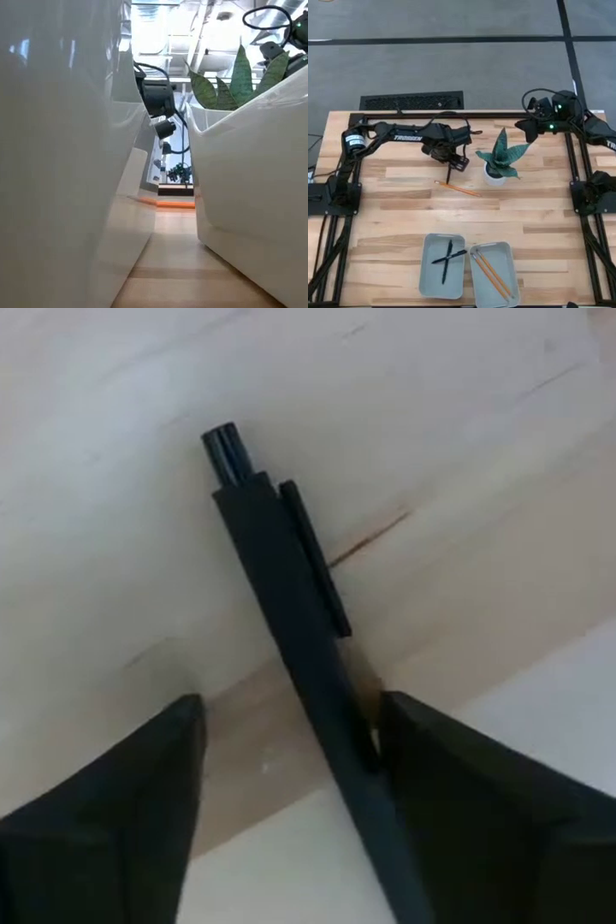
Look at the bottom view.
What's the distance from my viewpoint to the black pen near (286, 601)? ~9.7 centimeters
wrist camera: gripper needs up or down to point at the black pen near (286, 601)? Up
